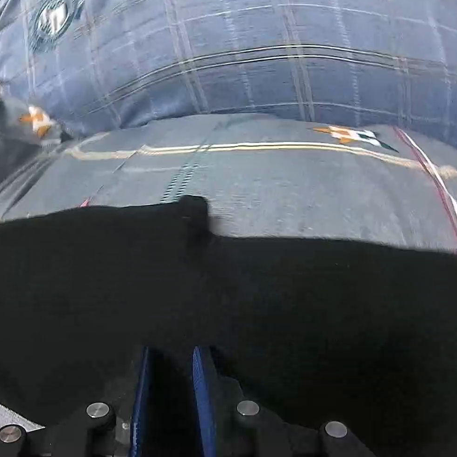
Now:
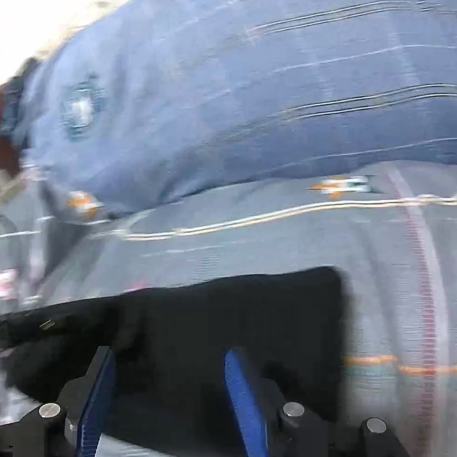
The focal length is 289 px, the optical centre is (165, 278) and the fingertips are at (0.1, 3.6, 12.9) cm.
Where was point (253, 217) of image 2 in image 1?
[238, 144]
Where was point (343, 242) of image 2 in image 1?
[361, 189]
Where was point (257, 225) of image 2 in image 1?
[243, 153]
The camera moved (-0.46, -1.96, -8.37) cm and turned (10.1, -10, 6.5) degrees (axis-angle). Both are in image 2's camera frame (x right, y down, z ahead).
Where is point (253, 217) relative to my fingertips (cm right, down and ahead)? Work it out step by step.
Match in image 1: (238, 144)
Lens distortion: too large to triangulate
Estimated depth ≈ 34.6 cm
Right of the camera ≈ 11.0 cm
Down from the camera ≈ -7.7 cm
From the fingertips = (right, down, depth) − fingertips = (11.0, -7.7, 34.6) − (0.1, 3.6, 12.9) = (10.9, -11.3, 21.7) cm
Is that point where the fingertips would close? no
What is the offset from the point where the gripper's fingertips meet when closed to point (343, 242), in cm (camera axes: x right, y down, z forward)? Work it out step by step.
Match in image 1: (361, 189)
Lens distortion: too large to triangulate
Estimated depth ≈ 23.6 cm
Right of the camera ≈ 16.9 cm
Down from the camera ≈ -3.5 cm
From the fingertips = (right, down, depth) − fingertips = (16.9, -3.5, 23.6) − (0.1, 3.6, 12.9) = (16.8, -7.1, 10.7) cm
Is that point where the fingertips would close? no
